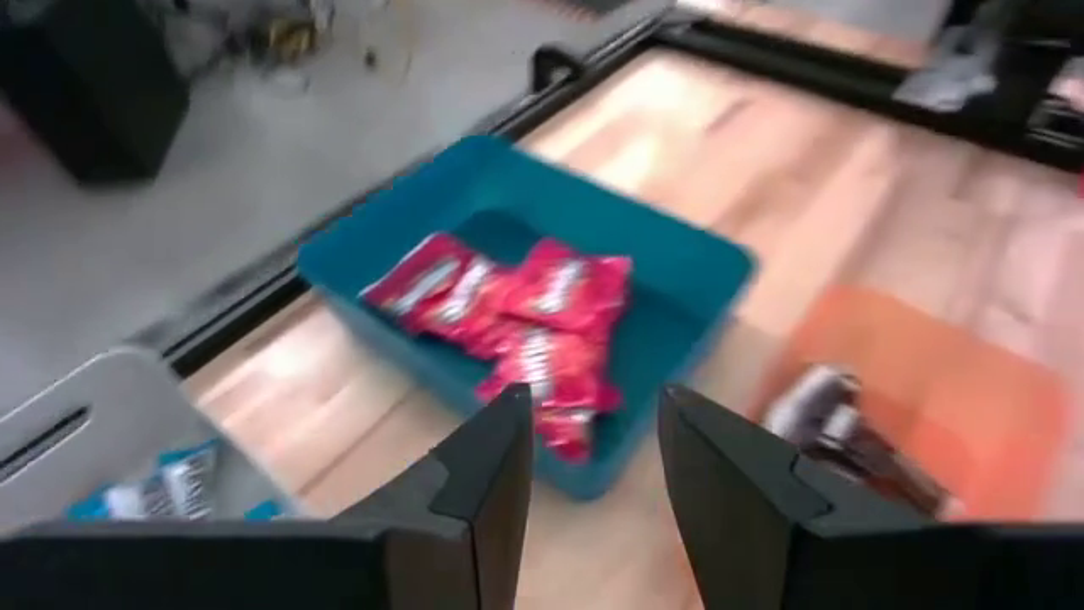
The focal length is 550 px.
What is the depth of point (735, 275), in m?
0.356
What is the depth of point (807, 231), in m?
0.453
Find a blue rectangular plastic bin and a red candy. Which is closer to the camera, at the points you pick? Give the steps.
Blue rectangular plastic bin: pixel (483, 194), depth ≈ 47.6 cm
Red candy: pixel (569, 287), depth ≈ 39.2 cm
Depths: 39.2 < 47.6
Closer to the camera: red candy
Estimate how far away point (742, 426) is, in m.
0.084
